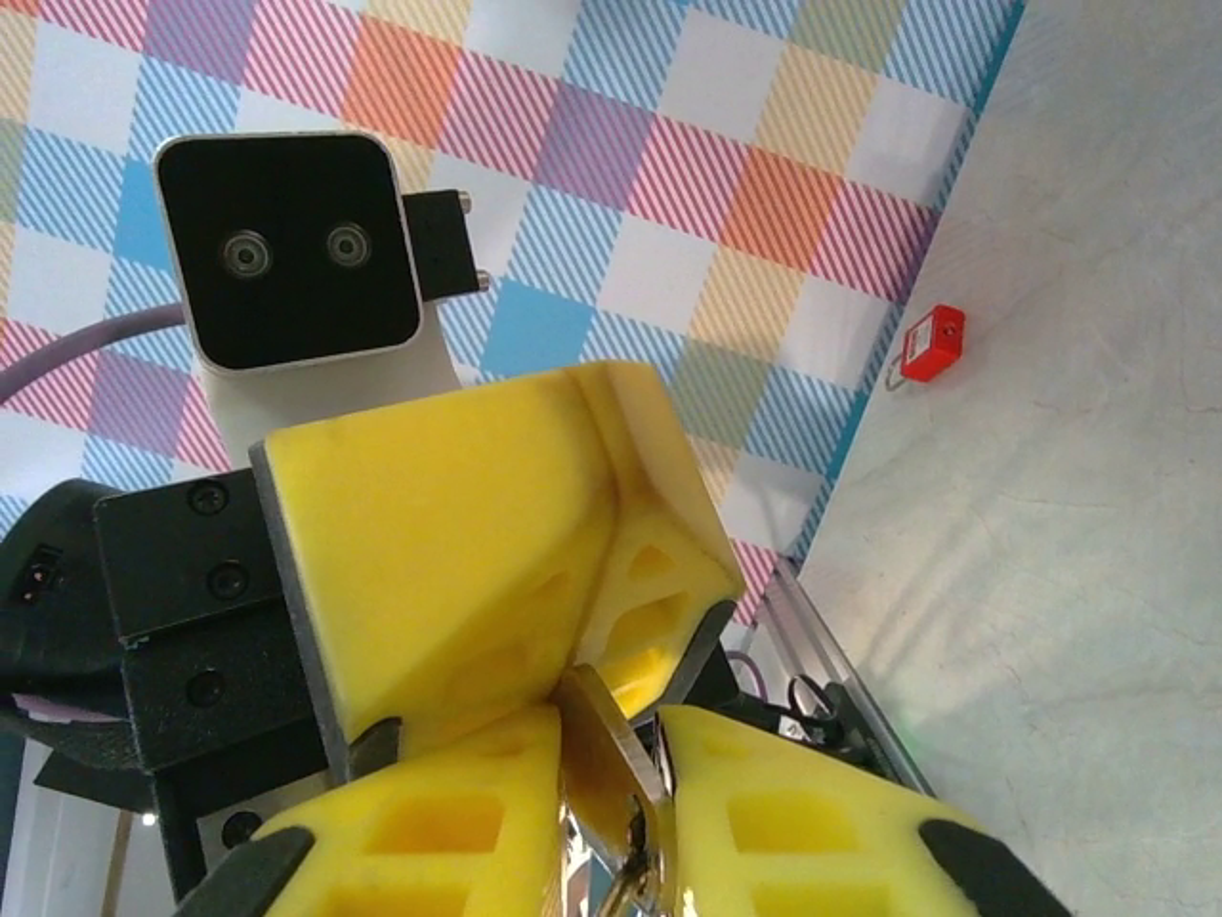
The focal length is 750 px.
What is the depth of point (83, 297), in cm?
68.8
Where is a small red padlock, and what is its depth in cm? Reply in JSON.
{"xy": [930, 348], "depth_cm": 51.7}
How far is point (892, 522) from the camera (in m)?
0.539
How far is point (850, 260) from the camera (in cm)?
68.2
